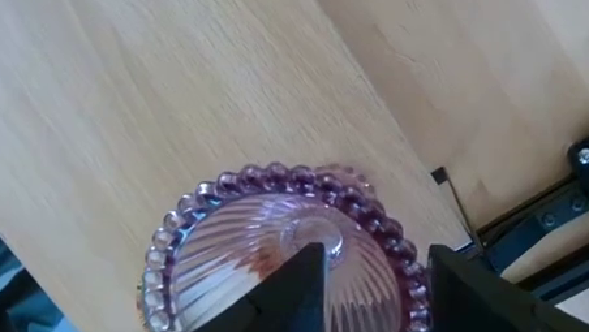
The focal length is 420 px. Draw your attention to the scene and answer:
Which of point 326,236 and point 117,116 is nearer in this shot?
point 326,236

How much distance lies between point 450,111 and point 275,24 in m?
0.176

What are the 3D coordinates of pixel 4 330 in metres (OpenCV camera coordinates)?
(-0.626, 0.359, 0.965)

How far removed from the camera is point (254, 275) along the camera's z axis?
0.128m

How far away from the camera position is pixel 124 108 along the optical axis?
198 millimetres

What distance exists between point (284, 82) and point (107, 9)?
82 mm

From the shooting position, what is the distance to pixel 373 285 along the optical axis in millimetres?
117

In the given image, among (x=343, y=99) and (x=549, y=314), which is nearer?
(x=549, y=314)

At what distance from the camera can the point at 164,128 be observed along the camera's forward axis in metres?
0.195

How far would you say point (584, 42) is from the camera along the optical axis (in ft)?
0.889

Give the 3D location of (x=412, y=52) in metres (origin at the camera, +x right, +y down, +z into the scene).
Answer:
(0.085, -0.081, 0.300)

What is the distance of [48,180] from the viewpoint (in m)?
0.214

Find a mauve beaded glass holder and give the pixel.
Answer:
[369, 294]

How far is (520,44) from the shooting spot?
281mm

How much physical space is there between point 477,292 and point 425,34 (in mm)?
259

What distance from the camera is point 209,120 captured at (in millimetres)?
189

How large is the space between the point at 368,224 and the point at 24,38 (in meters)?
0.178

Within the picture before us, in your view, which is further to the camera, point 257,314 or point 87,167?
point 87,167
